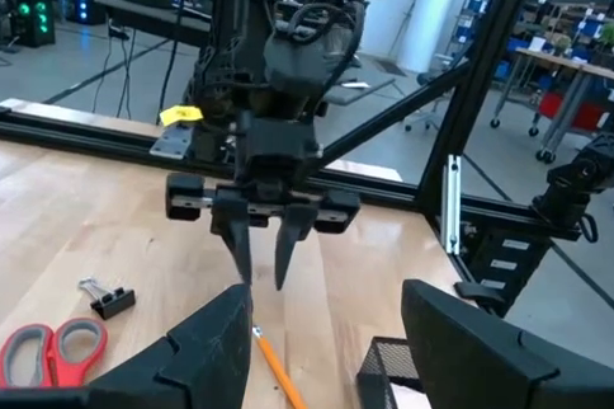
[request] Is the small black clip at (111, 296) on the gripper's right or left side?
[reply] Left
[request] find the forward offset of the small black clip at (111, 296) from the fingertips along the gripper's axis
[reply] 8.7 in
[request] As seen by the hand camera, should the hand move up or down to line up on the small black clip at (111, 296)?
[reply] Down
